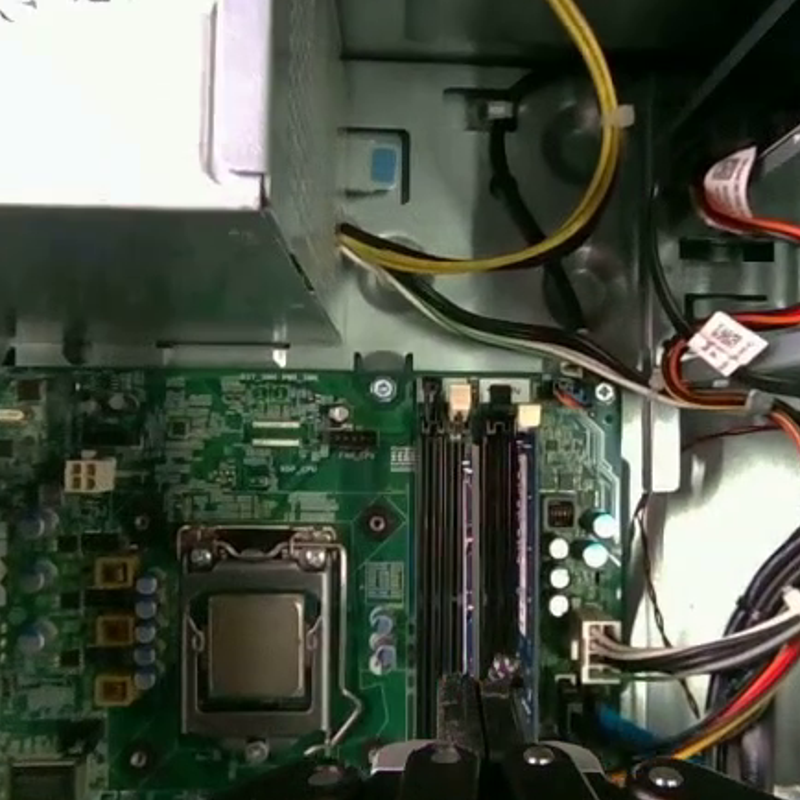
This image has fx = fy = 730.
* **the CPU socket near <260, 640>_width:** 5 cm.
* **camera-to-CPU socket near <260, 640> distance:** 23 cm.
